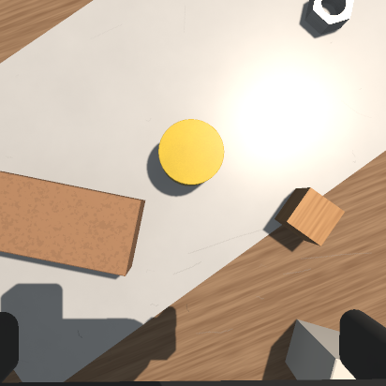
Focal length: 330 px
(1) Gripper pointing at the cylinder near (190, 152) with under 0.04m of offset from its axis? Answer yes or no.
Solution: no
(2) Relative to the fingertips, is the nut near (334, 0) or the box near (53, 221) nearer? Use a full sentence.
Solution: Comparing the nut near (334, 0) with the box near (53, 221), the fingertips are nearer to the box.
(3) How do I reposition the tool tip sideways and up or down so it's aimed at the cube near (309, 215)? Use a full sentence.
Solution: Along its own axes, the gripper should go toward the cube near (309, 215) by 0.100m to the right and 0.027m up.
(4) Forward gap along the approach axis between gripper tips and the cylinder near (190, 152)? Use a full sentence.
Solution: The axial distance from the jaws to the cylinder near (190, 152) is 0.145m.
